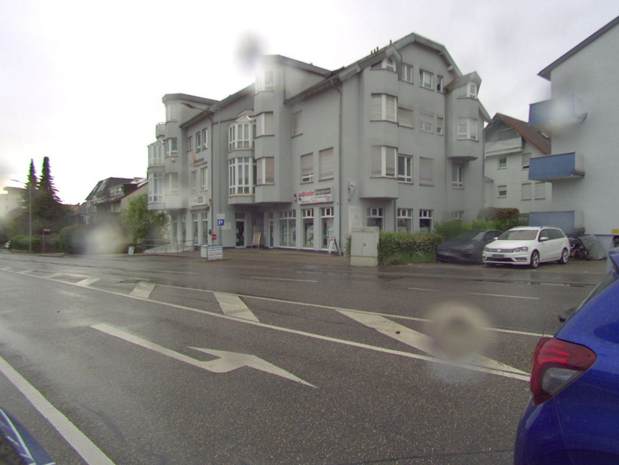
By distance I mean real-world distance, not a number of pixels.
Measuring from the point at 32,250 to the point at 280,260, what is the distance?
148 feet

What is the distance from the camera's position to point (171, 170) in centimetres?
3322

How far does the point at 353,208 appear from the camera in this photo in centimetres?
2205

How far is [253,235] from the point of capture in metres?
30.3

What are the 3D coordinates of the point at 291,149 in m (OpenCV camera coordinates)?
(-1.13, -5.17, 25.97)

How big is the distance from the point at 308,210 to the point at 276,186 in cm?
264

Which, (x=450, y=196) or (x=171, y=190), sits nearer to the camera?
(x=450, y=196)

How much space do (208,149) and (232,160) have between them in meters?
2.55

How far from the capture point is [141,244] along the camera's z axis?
134 ft

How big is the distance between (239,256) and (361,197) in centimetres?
838

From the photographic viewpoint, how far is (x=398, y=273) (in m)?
16.1

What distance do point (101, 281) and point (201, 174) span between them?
17527mm

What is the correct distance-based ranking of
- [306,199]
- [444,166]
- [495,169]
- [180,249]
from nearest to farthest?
[306,199]
[444,166]
[180,249]
[495,169]

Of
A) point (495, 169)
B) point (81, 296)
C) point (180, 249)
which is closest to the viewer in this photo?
point (81, 296)

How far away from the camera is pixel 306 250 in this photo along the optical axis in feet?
81.5

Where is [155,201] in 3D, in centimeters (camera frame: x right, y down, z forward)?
(-1377, -267, 3703)

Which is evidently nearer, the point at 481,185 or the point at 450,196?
the point at 450,196

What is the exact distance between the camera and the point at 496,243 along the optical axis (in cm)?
1427

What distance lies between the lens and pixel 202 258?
81.2 feet

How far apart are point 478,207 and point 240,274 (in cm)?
2034

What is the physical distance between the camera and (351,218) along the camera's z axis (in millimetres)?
21968

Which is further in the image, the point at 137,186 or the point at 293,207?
the point at 137,186

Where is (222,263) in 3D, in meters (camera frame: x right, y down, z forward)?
(-4.69, 1.63, 22.14)
